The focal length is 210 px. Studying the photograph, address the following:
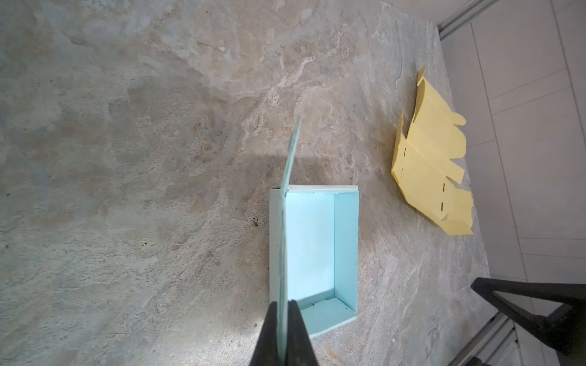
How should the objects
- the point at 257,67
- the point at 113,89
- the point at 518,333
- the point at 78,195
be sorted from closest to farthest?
the point at 78,195 → the point at 113,89 → the point at 257,67 → the point at 518,333

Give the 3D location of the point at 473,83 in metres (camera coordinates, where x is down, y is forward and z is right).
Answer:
(-0.283, 0.555, 0.517)

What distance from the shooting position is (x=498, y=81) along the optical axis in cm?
51.6

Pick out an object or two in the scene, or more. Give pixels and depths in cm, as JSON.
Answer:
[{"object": "paper box", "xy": [313, 247], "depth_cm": 27.6}]

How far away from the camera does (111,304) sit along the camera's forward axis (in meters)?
0.18

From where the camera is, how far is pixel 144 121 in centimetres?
21.3

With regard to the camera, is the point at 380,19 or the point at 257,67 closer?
the point at 257,67

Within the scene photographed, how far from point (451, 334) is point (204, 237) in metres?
0.52

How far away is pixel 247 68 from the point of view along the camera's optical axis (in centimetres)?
27.5

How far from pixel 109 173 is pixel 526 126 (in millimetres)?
808

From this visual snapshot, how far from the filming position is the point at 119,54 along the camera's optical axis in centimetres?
21.0

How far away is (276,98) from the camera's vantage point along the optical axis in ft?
0.95

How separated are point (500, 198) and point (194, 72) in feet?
2.46

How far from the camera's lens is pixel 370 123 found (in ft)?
1.24

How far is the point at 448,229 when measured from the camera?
0.42 metres

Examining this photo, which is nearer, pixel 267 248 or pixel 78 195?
pixel 78 195

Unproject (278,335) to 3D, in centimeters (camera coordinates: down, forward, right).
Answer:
(4.6, 7.1, -0.2)

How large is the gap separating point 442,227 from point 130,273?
0.51 metres
